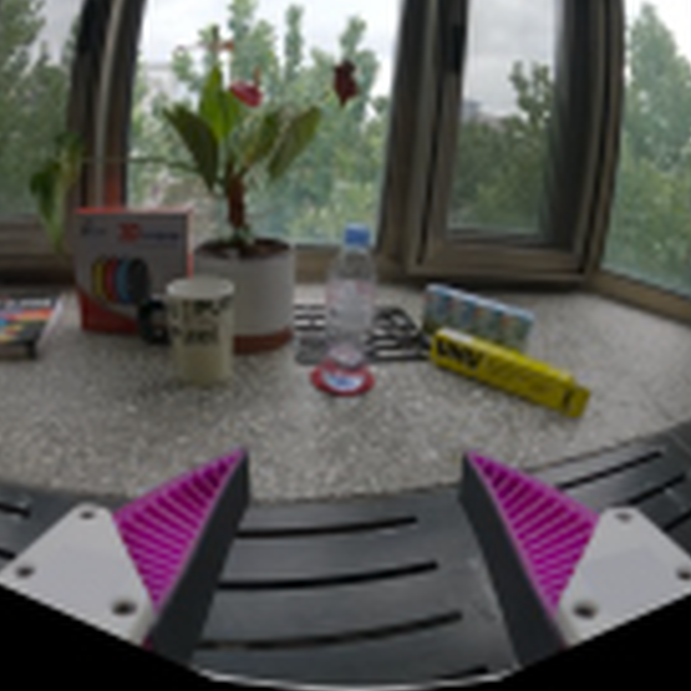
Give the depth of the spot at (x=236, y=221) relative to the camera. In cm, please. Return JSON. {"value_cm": 66.5}
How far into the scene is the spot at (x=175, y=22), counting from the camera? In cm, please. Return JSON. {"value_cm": 76.4}
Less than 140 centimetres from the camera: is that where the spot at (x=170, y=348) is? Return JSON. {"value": true}
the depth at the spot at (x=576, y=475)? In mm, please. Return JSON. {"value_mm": 449}
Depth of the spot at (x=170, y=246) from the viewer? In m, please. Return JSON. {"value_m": 0.659}
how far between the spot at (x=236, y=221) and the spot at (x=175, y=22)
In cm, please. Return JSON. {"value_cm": 58.9}
